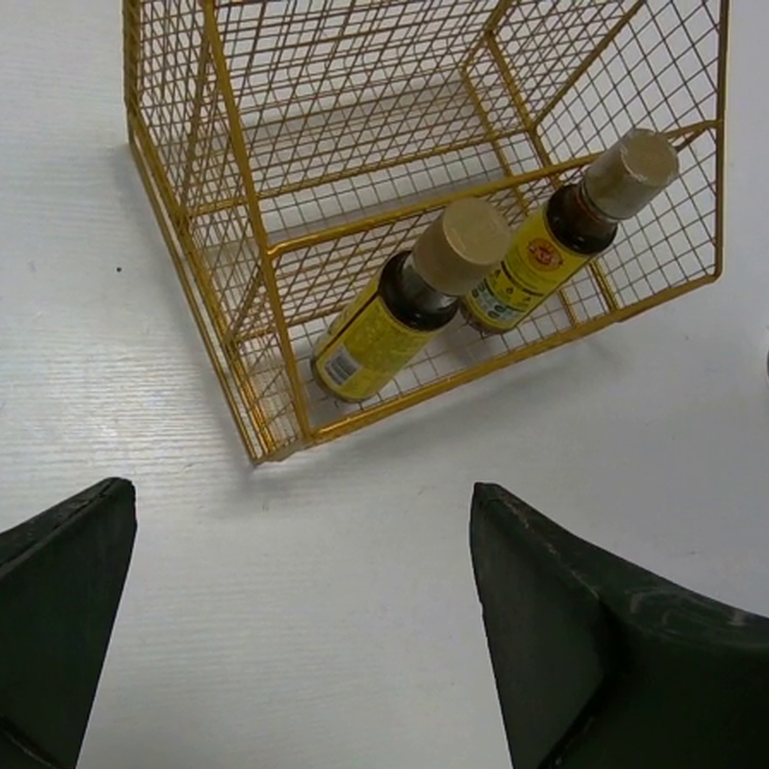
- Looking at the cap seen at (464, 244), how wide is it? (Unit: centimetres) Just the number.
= 3.6
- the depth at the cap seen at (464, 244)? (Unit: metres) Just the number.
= 0.238
